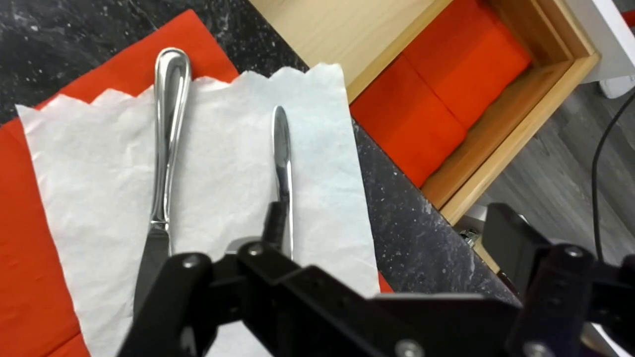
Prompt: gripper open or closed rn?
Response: open, jaws wide apart

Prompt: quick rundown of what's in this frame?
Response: Shiny metal cutlery is laid on a white paper napkin with a wavy edge, with a red-orange napkin or cloth under it. Next to it is an open wooden drawer with red-orange lining. Black gripper parts come in from the bottom of the frame.

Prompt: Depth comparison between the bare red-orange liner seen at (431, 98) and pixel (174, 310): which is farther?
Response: The bare red-orange liner seen at (431, 98).

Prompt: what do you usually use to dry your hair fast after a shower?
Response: a hair dryer

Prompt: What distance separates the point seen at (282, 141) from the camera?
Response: 25.0 centimetres.

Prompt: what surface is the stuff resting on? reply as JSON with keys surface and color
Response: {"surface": "speckled countertop", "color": "black"}

